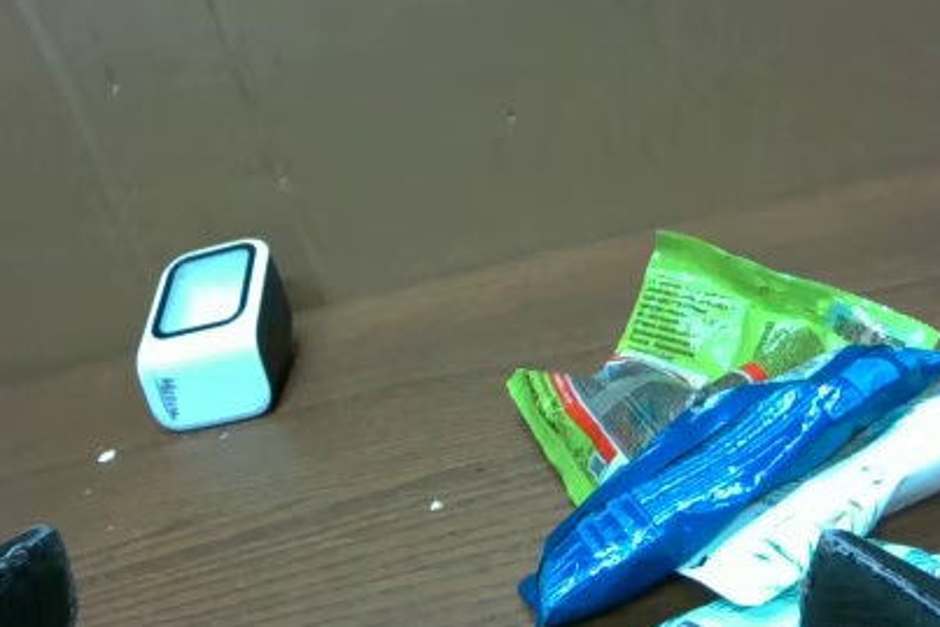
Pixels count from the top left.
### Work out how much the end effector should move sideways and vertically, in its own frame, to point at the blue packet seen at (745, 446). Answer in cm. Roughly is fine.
12 centimeters right / 10 centimeters down.

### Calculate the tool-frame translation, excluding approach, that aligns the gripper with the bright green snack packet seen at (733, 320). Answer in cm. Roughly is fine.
15 centimeters right / 10 centimeters down.

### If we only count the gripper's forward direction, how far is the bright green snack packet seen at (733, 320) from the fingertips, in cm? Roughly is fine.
Approx. 27 centimeters.

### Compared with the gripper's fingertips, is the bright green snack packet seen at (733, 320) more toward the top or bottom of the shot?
Top.

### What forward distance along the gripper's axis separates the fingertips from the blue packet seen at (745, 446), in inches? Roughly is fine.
Approx. 7 inches.

